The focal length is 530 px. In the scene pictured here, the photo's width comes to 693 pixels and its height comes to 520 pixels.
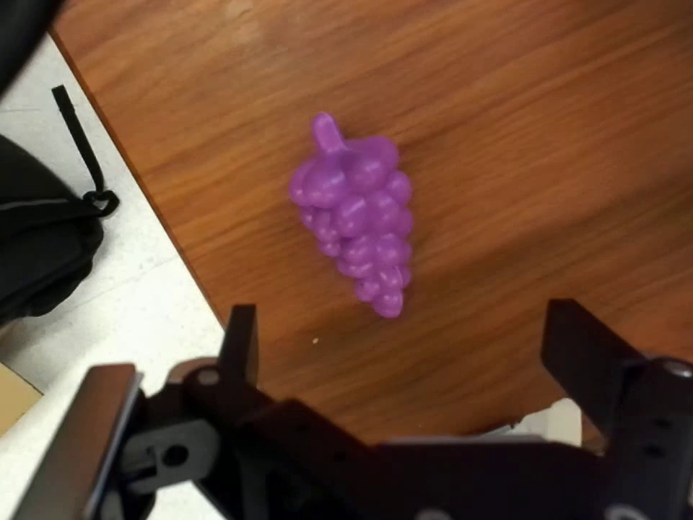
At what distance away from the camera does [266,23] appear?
7.74 inches

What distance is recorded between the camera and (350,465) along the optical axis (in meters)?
0.081

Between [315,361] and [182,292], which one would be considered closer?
[315,361]

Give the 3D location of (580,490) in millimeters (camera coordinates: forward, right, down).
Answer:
(84, 36, 35)

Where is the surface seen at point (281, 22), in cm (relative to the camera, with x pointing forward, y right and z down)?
(19.6, -2.4, -8.8)

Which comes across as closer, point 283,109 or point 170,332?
point 283,109

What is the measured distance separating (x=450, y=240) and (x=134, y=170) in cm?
13.3

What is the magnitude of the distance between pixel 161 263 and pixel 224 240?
80.0 centimetres

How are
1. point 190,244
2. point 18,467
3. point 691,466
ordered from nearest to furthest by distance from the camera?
point 691,466
point 190,244
point 18,467

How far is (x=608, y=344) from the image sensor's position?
0.134 m

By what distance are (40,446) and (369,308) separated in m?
1.139

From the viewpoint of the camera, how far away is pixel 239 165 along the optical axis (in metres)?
0.212

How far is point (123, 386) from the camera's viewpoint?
0.104m

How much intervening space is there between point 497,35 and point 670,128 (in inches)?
2.90

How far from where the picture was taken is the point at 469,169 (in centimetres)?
21.1

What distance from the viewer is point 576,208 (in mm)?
215

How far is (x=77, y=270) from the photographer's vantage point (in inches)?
35.14

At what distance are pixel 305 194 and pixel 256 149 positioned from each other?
4.2cm

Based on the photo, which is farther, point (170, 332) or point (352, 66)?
point (170, 332)

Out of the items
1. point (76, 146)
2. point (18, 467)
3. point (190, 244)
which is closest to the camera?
point (190, 244)

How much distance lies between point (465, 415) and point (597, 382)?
113mm

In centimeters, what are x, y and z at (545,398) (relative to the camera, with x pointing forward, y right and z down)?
(23.9, 8.7, 6.1)

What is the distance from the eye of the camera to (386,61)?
200 mm
